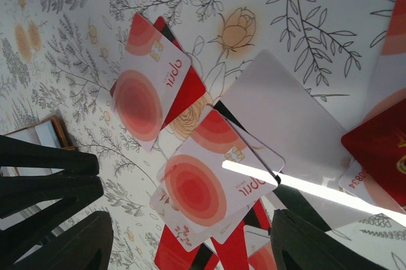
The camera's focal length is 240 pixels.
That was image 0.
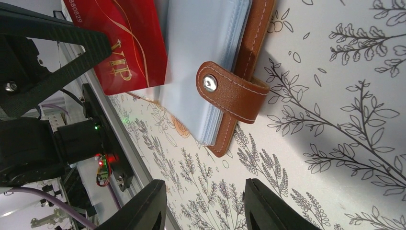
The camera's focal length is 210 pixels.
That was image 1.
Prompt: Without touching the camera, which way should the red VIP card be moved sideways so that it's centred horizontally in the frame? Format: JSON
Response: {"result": "right"}

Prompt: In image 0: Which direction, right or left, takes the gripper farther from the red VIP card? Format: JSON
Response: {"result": "left"}

